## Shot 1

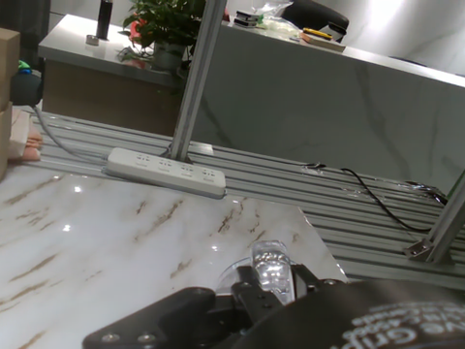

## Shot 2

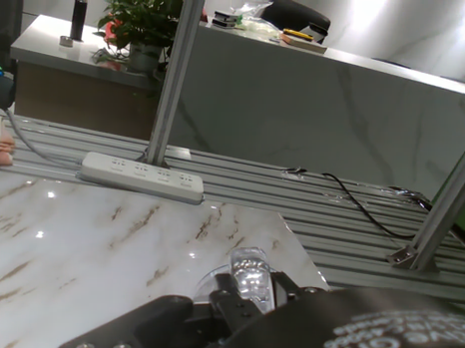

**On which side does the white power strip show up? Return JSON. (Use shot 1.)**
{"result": "left"}

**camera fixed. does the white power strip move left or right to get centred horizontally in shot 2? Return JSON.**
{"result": "right"}

